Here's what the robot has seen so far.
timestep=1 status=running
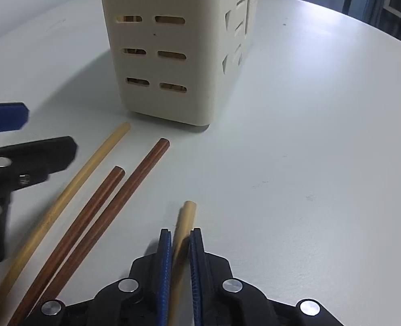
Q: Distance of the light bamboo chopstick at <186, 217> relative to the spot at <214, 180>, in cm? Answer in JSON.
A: {"estimate_cm": 3.3}
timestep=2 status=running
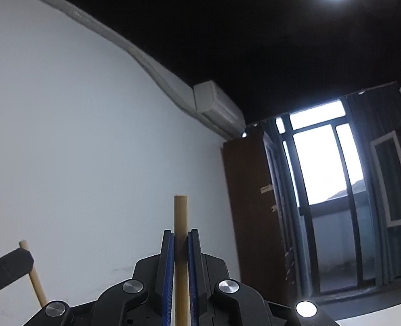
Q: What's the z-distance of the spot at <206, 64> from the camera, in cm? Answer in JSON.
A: {"estimate_cm": 218.9}
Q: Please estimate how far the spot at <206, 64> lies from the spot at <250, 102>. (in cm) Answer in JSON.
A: {"estimate_cm": 94.4}
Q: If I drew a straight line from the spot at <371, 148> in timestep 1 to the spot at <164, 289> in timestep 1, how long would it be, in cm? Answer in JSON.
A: {"estimate_cm": 20.5}
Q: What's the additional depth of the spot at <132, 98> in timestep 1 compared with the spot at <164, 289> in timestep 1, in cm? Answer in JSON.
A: {"estimate_cm": 10.0}
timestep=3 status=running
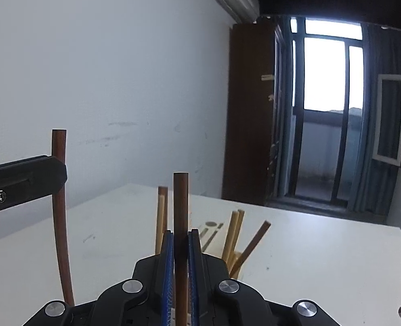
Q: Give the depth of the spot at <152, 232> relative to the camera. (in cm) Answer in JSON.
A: {"estimate_cm": 67.3}
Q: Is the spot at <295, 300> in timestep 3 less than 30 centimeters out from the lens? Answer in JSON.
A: {"estimate": false}
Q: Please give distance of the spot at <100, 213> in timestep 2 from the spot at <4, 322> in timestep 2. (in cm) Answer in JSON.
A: {"estimate_cm": 62.4}
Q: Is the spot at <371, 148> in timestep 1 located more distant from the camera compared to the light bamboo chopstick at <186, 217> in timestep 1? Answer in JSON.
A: {"estimate": true}
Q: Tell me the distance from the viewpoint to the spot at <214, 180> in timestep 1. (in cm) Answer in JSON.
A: {"estimate_cm": 15.4}
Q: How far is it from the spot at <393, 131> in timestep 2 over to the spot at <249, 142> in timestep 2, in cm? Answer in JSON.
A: {"estimate_cm": 175.9}
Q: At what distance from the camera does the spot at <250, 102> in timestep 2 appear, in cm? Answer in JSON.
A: {"estimate_cm": 293.9}
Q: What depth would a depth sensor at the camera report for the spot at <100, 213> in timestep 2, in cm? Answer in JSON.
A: {"estimate_cm": 99.9}
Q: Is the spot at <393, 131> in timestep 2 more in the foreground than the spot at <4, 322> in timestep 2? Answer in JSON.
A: {"estimate": false}
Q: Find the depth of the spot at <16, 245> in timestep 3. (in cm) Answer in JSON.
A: {"estimate_cm": 51.0}
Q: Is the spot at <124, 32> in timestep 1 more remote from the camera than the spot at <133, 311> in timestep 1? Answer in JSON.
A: {"estimate": true}
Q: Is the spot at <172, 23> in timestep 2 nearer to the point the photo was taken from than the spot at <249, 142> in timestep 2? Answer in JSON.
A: {"estimate": true}
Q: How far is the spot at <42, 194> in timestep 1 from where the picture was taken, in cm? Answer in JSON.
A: {"estimate_cm": 14.1}
